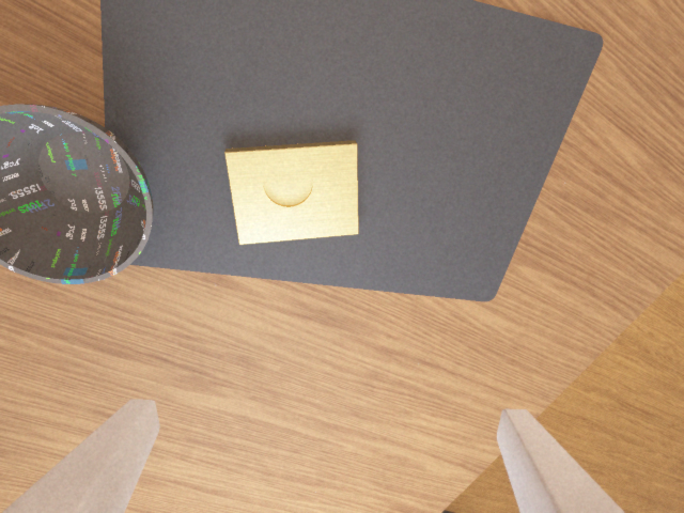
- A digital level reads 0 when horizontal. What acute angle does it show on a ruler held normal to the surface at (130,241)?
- about 19°
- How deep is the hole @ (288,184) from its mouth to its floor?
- about 0.3 cm
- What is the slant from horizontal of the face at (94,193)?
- about 0°
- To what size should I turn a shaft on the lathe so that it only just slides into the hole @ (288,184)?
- about 3.5 cm
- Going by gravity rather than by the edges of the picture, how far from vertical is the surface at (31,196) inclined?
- about 31°
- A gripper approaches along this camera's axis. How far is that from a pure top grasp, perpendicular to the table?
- about 30°
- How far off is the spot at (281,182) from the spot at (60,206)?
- about 15.0 cm
